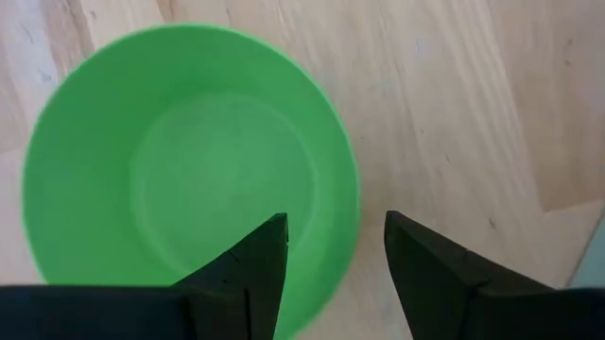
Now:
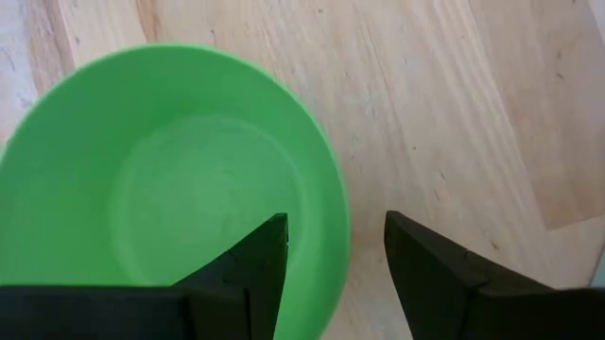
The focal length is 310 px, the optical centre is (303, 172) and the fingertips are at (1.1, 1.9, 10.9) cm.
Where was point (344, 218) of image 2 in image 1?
[354, 202]
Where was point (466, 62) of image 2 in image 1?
[477, 48]
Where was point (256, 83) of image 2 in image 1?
[272, 63]
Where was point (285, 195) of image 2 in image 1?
[297, 178]
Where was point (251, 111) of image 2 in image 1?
[266, 91]
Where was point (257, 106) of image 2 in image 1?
[272, 85]
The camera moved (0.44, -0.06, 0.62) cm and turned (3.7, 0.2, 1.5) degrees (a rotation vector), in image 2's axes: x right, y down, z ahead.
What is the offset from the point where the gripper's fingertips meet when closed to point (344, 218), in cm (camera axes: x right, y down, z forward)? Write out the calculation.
Same point in image 1: (354, 202)
Lens distortion: small
Without the rotation = (354, 202) rotated by (-3.7, -0.2, -1.5) degrees = (354, 221)
Shift in x = 354 - 344 = 10 px
Pixels from centre = 354 - 303 = 51 px
Depth = (focal length * move right - pixels from centre * move ahead) / shift = (310 * 0.44 - 51 * 0.62) / 10 = (136.4 - 31.62) / 10 = 104.78 / 10 = 10.5 cm
Right of the camera = (x - centre x) * depth / focal length = (344 - 303) * 10.5 / 310 = 1.4 cm
Down from the camera = (y - centre y) * depth / focal length = (218 - 172) * 10.5 / 310 = 1.6 cm
From the fingertips = (right, down, depth) - fingertips = (1.4, 1.6, 10.5) - (1.1, 1.9, 10.9) = (0.3, -0.3, -0.4) cm
Between the fingers? yes
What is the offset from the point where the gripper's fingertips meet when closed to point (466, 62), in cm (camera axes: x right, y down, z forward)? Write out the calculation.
Same point in image 1: (477, 48)
Lens distortion: small
Without the rotation = (477, 48) rotated by (-3.7, -0.2, -1.5) degrees = (469, 67)
Shift in y = 67 - 62 = 5 px, too small to triangulate
Depth by eye ≈ 13.2 cm
Right of the camera = (x - centre x) * depth / focal length = (466 - 303) * 13.2 / 310 = 6.9 cm
Down from the camera = (y - centre y) * depth / focal length = (62 - 172) * 13.2 / 310 = -4.7 cm
From the fingertips = (right, down, depth) - fingertips = (6.9, -4.7, 13.2) - (1.1, 1.9, 10.9) = (5.8, -6.6, 2.3) cm
Between the fingers? no
